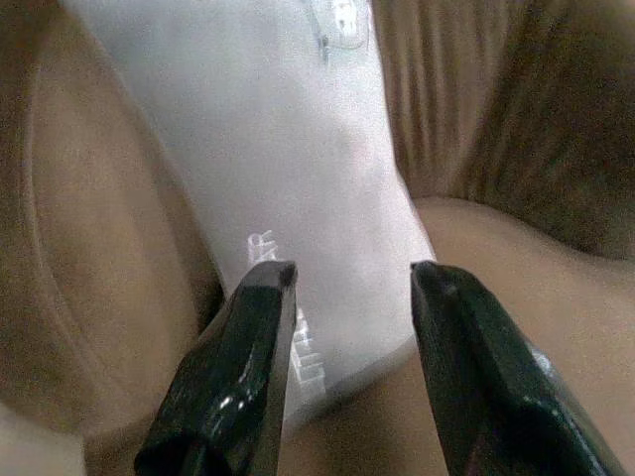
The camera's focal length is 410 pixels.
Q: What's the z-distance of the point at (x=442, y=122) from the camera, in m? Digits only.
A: 0.567
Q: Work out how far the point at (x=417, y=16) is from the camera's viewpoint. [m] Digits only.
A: 0.497
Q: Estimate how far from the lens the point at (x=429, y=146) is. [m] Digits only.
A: 0.584
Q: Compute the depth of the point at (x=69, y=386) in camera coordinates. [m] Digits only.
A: 0.306
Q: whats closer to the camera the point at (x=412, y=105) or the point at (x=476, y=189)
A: point at (x=412, y=105)
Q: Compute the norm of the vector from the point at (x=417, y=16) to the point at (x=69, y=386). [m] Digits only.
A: 0.533
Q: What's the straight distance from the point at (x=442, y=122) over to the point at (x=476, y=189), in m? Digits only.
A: 0.131
